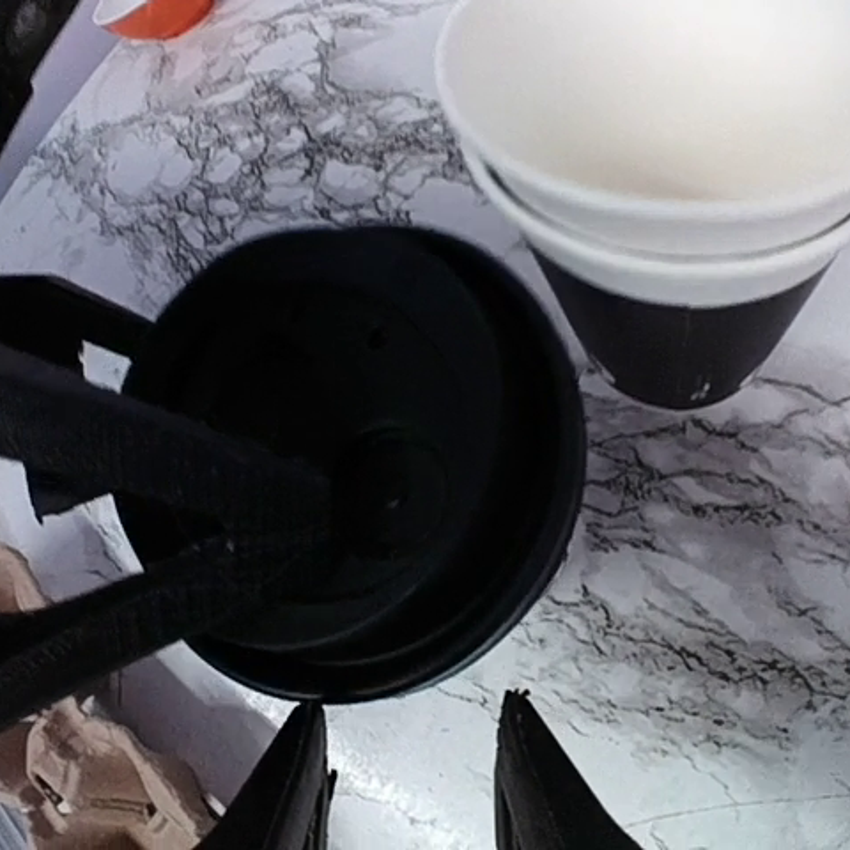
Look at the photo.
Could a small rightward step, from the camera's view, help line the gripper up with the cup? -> yes
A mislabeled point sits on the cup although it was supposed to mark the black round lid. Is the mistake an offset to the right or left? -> right
